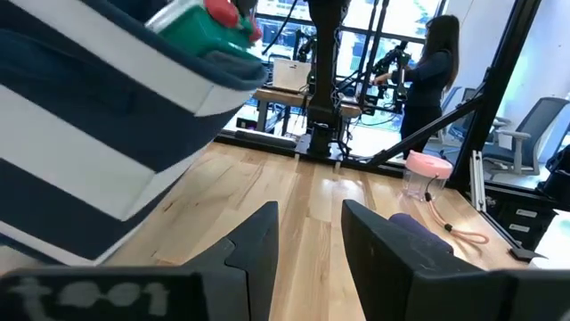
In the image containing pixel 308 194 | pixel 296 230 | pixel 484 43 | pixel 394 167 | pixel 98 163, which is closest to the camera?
pixel 98 163

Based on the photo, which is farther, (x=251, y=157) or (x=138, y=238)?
(x=251, y=157)

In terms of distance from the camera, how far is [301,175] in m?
0.680

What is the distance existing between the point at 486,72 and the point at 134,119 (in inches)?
30.45

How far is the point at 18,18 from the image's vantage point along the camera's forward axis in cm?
16.8

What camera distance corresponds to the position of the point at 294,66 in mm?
2429

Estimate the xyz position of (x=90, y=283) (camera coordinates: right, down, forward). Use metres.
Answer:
(-0.023, 0.014, 0.034)

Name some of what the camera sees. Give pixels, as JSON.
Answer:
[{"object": "person", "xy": [436, 71]}]

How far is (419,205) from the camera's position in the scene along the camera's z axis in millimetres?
628

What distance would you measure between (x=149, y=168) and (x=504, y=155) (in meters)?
4.288

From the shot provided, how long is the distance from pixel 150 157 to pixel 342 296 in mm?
264

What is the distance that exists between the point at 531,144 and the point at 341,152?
380.2cm

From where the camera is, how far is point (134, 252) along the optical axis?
35.2 centimetres

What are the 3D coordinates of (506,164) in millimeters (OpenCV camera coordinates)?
(2680, 11, 3486)

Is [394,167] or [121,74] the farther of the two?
[394,167]

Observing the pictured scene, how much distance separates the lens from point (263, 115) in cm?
238.2

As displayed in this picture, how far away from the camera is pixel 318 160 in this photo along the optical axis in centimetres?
78.5

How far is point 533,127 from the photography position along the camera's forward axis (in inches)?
133.43
